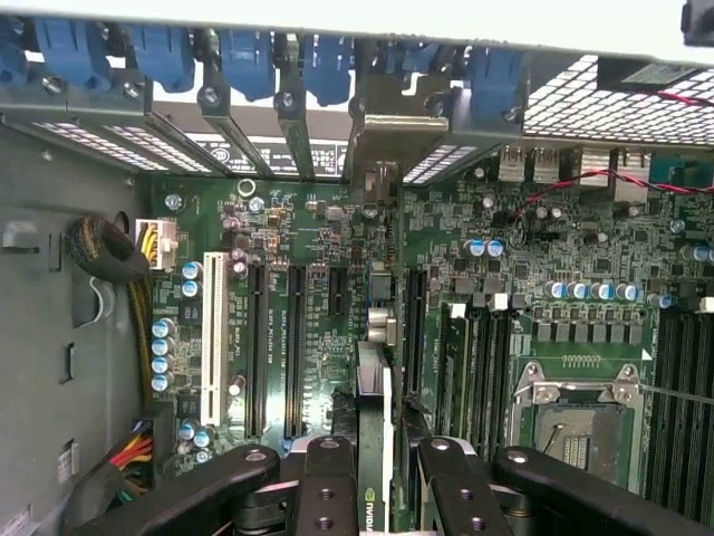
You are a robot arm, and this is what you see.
A person stands opposite the camera, facing it. Is 'reach left from the white strip' the right advice for getting the processor socket?
Answer:
yes
If the white strip and the processor socket exchange spots in this image, where does the processor socket sit relative to the white strip, right or left?
Answer:
left
Does the gpu fail to be nearer the camera than the processor socket?
Answer:
no
If the white strip were moved to exactly where the silver end bracket is, would it look bigger in the photo?
Answer:
yes
With fake shallow focus locked on the nearest part of the scene, which of the white strip or the gpu would look softer?
Answer:
the white strip
In a re-render with exponential distance fog, which would show weaker contrast, the processor socket or the silver end bracket?
Answer:
the processor socket
